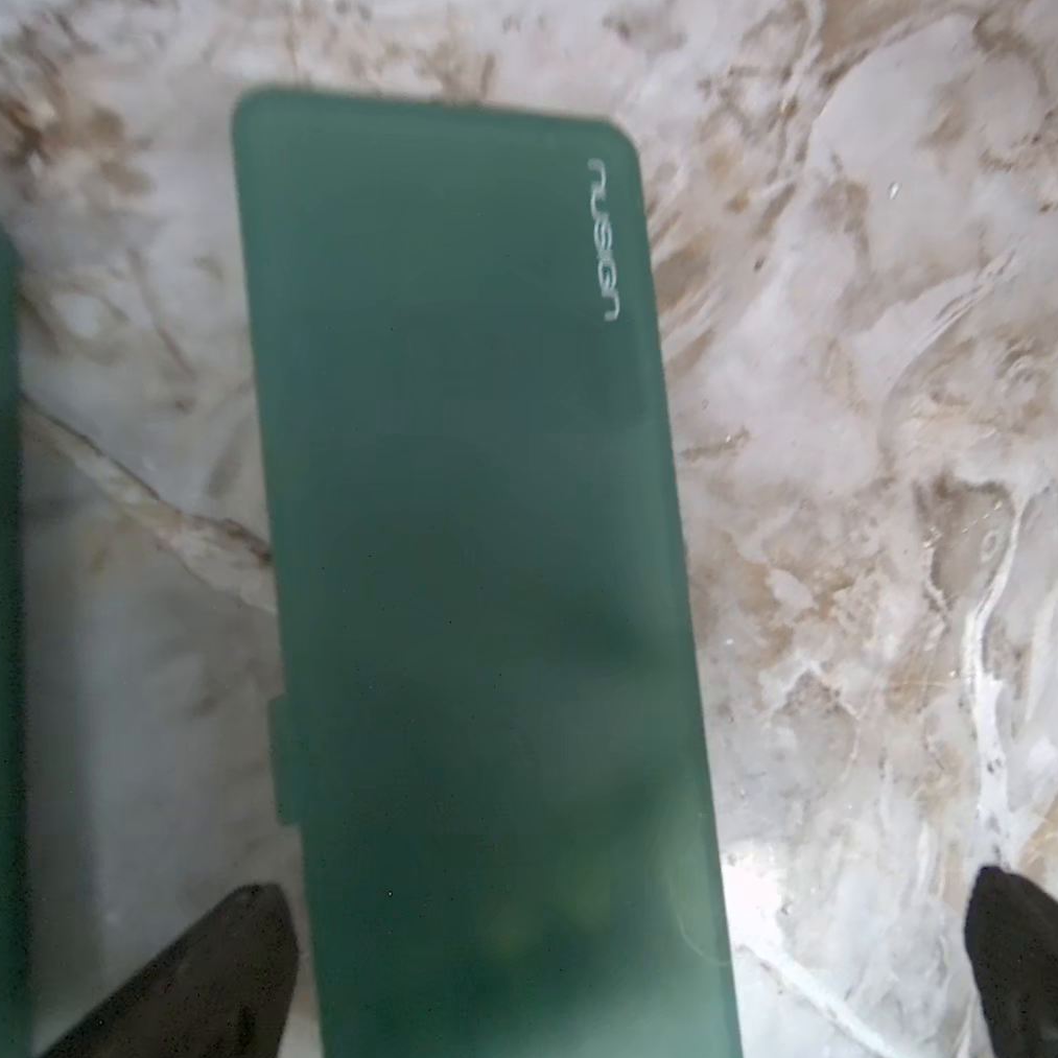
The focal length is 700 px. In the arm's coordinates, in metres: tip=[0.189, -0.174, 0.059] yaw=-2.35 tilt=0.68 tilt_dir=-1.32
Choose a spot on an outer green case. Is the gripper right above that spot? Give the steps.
Outer green case: pixel (493, 794)
Going straight down, the gripper lands at: (577, 853)
Offset right in the picture: about -0.014 m
Offset up in the picture: about 0.011 m
Picture right, in the arm's axes = (cos(yaw), sin(yaw)) = (cos(-2.35), sin(-2.35)) = (-0.703, -0.711)
Picture up, in the arm's axes = (-sin(yaw), cos(yaw)) = (0.711, -0.703)
Move = offset right * picture right + offset up * picture up = -0.014 * (-0.703, -0.711) + 0.011 * (0.711, -0.703) = (0.018, 0.002) m
Goal = tip + move = (0.189, -0.174) + (0.018, 0.002) = (0.207, -0.172) m
Distance to move = sqrt(0.018^2 + 0.002^2) = 0.018 m
Lined up (within 0.02 m)? 0.018 < 0.02, so yes
